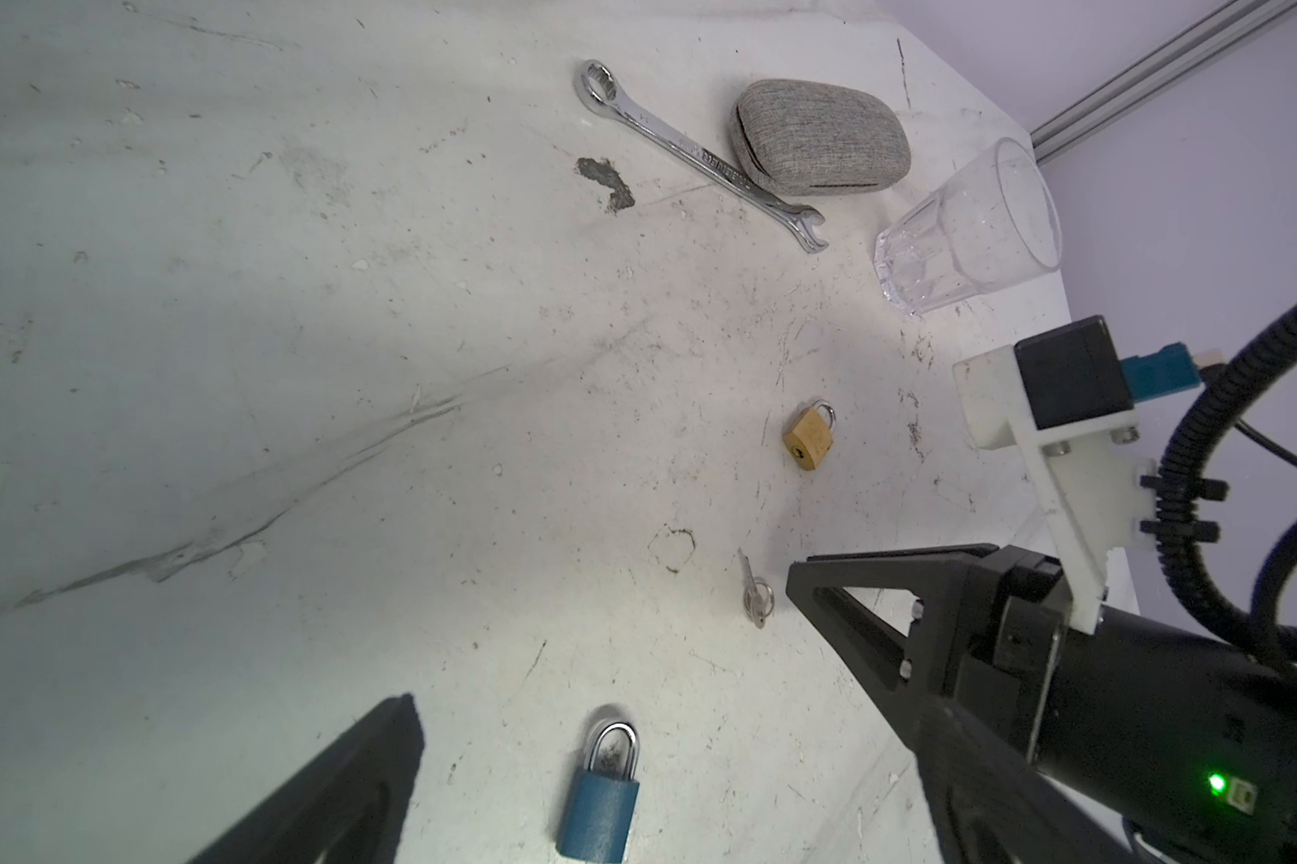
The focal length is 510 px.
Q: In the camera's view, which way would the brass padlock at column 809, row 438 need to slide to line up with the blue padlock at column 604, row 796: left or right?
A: Left.
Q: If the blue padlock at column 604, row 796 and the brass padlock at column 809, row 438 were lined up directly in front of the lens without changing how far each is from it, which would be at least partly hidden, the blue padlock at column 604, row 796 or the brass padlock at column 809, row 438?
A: The brass padlock.
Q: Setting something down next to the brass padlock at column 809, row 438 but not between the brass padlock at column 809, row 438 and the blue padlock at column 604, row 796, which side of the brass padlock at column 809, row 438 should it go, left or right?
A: Right.
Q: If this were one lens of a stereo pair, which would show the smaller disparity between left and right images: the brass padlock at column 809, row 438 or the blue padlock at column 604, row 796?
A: The brass padlock.
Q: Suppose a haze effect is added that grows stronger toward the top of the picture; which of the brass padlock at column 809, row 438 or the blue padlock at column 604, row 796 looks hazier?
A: The brass padlock.
